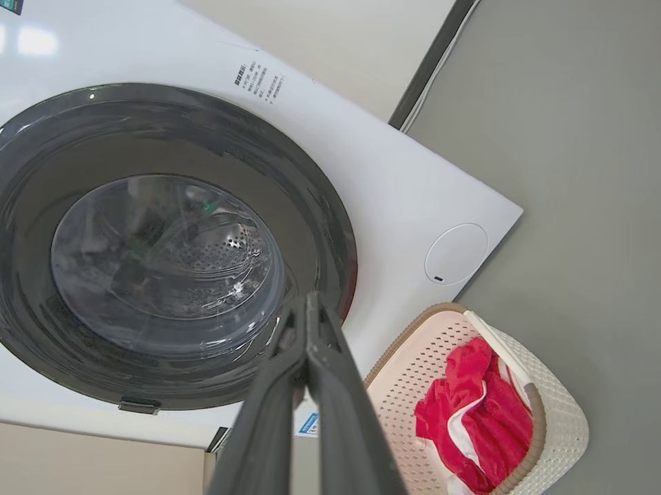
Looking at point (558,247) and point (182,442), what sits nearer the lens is point (558,247).
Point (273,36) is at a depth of 90.6 centimetres.
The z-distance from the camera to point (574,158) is 59.3 centimetres.
